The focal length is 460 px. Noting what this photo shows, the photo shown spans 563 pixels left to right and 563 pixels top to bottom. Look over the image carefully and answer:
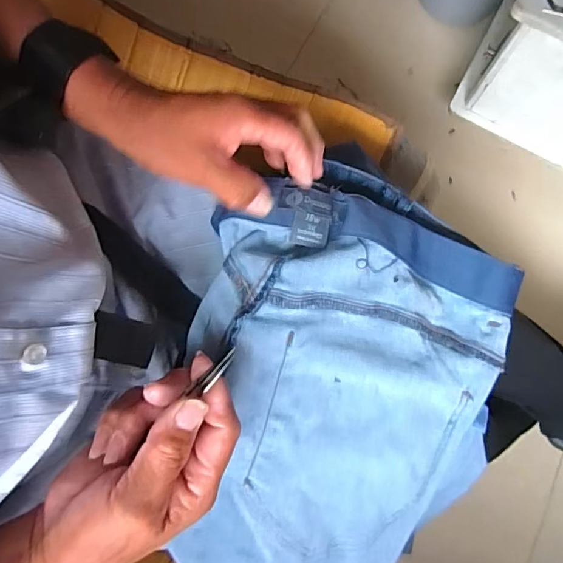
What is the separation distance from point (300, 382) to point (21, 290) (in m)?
0.209

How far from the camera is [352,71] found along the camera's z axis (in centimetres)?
100.7

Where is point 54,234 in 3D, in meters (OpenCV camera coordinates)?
(-0.138, -0.033, 0.302)

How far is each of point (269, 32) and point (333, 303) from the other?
938 millimetres

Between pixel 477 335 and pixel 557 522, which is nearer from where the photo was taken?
pixel 477 335

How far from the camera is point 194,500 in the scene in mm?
317

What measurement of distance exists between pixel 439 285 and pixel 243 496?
0.240 m

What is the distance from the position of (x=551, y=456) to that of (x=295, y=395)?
80.7 cm

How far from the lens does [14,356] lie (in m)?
0.266

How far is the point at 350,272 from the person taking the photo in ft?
1.215

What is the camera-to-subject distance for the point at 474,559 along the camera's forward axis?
3.077 feet

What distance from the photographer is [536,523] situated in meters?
0.907

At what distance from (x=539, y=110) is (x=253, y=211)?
659 millimetres

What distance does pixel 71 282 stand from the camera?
0.300 metres

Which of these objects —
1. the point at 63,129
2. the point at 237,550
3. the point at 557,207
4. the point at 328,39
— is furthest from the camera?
the point at 328,39

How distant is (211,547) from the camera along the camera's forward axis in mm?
419

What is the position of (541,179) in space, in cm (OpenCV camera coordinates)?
(54.0, -21.3, 87.2)

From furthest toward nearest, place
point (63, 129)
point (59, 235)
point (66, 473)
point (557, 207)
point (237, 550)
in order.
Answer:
point (557, 207) > point (237, 550) > point (63, 129) > point (66, 473) > point (59, 235)

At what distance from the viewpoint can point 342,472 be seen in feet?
1.338

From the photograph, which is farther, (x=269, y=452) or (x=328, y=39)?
(x=328, y=39)

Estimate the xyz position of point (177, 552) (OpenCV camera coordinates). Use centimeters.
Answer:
(-7.7, 20.6, 41.6)

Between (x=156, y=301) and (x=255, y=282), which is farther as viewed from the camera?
(x=156, y=301)

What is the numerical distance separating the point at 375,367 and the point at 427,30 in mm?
888
